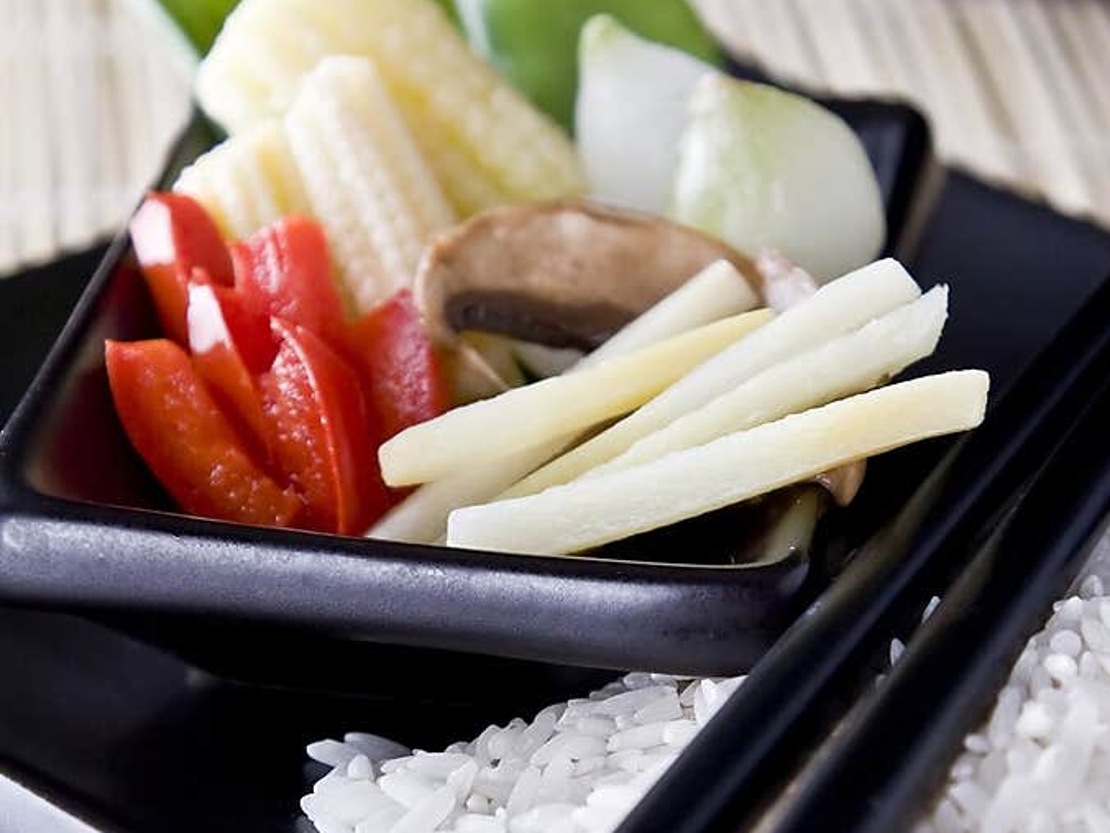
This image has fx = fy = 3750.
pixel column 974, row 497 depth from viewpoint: 37.4 cm
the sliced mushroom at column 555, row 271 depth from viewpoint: 41.0 cm
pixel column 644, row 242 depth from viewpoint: 41.1 cm
